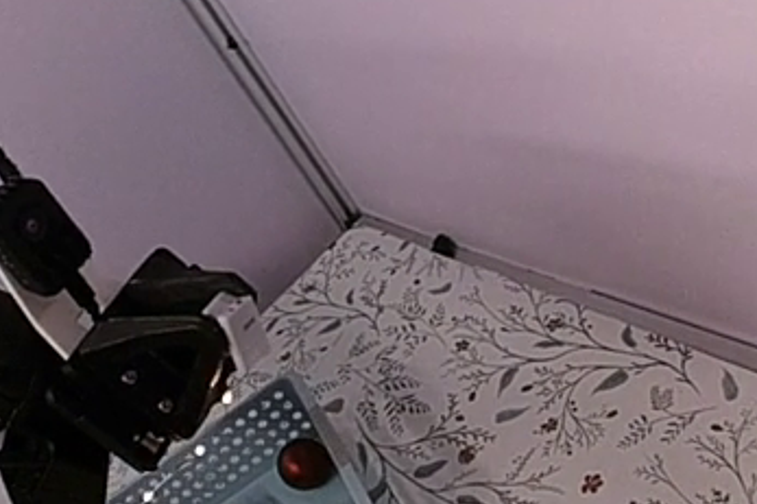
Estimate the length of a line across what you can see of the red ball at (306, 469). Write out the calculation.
Physical span ≈ 4.7 cm
Opposite edges: (292, 440), (316, 487)
Span in the image = sqrt((316 - 292)^2 + (487 - 440)^2) = 53 px
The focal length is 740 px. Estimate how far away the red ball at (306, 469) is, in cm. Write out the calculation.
Depth = focal length * physical span / span in the image = 740 * 4.7 / 53 = 65.6 cm
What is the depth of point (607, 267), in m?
0.635
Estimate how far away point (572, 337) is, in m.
0.630
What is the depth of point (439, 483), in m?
0.584
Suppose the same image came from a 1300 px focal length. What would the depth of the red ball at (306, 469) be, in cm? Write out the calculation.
Depth = focal length * physical span / span in the image = 1300 * 4.7 / 53 = 115.3 cm
